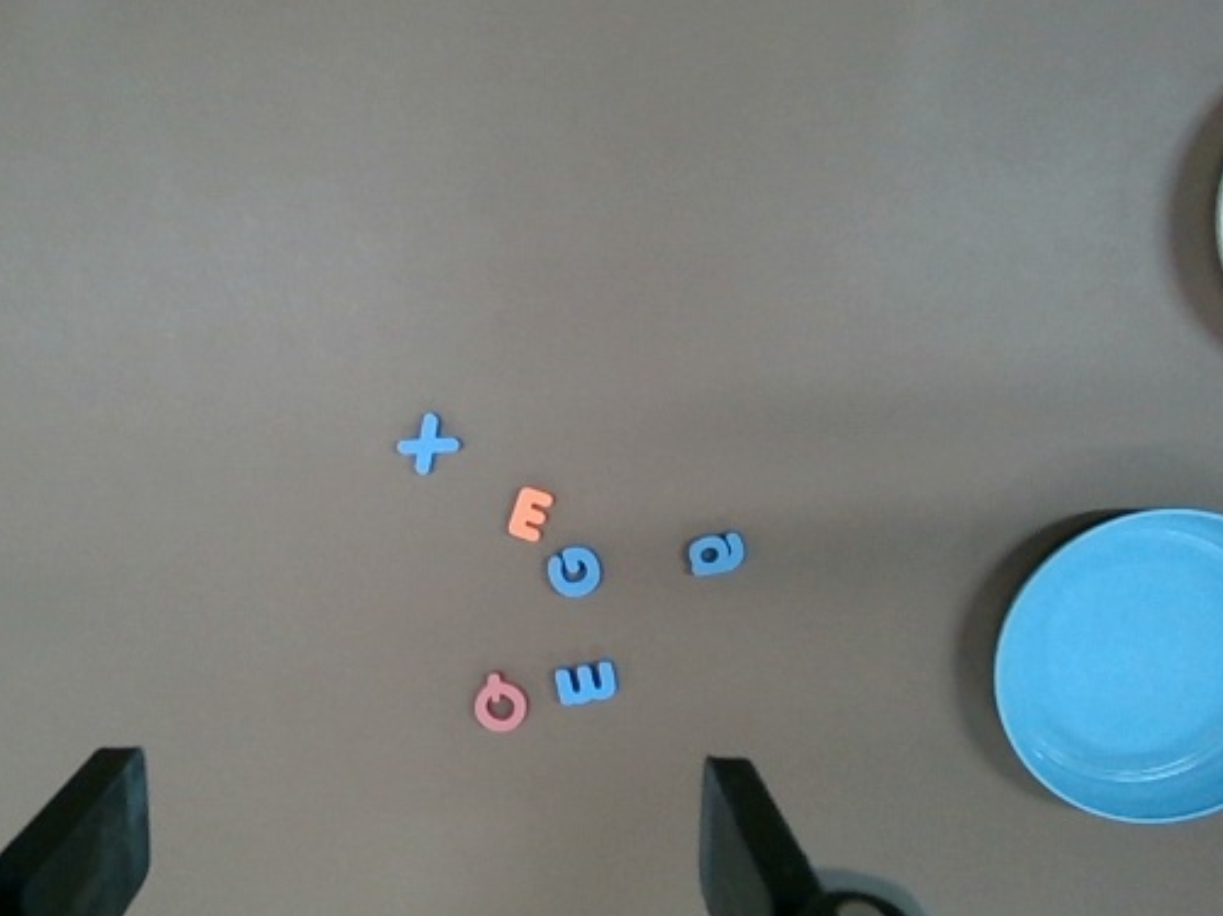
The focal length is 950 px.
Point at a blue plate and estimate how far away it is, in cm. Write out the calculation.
Position in the image: (1129, 637)
Opposite edges: (1126, 517), (1126, 819)
Span in pixels = 819 - 517 = 302 px
True span: about 19.2 cm
Distance from the camera = focal length * true span / span in pixels = 950 * 19.2 / 302 = 60.4 cm
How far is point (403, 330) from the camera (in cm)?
58.8
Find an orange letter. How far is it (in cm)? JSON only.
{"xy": [529, 515], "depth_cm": 59.4}
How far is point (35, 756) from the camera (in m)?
0.630
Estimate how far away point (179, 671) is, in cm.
61.9
